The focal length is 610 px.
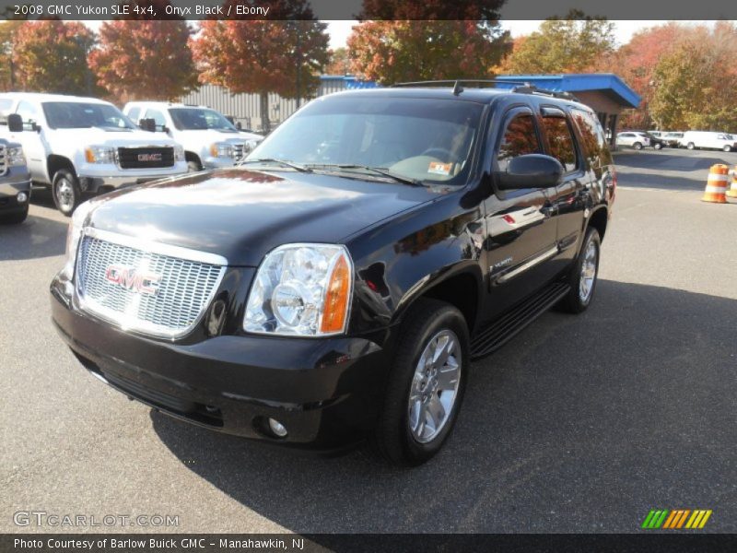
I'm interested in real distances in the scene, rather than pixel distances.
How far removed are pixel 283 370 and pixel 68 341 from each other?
1.33 meters

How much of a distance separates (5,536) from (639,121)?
284 ft

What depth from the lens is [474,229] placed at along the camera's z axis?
3324 mm

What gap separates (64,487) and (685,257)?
8.18 meters

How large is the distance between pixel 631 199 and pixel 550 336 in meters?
12.0

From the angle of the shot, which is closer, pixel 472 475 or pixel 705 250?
pixel 472 475

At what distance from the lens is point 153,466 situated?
303 centimetres

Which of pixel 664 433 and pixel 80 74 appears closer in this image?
pixel 664 433

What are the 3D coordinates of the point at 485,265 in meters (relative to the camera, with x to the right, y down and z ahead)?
(0.66, -0.06, 3.44)

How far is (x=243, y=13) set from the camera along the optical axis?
21.6m

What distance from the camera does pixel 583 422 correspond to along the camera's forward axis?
362 centimetres

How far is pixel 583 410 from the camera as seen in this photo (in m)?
3.78

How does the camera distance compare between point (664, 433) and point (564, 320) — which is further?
point (564, 320)

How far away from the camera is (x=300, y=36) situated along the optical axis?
2297cm

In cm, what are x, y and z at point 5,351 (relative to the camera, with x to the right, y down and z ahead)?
(-259, 53, 434)

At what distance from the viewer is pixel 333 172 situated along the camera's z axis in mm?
3611

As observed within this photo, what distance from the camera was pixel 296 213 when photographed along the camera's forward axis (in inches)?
110

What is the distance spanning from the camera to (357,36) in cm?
1973

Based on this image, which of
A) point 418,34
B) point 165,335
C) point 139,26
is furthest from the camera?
point 139,26

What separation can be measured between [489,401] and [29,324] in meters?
3.65

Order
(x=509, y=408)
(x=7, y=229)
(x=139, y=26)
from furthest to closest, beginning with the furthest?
(x=139, y=26) > (x=7, y=229) > (x=509, y=408)

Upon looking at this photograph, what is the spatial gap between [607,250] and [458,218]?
6355 millimetres

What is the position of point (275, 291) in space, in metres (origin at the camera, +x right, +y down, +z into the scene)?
(-0.38, 0.06, 2.49)
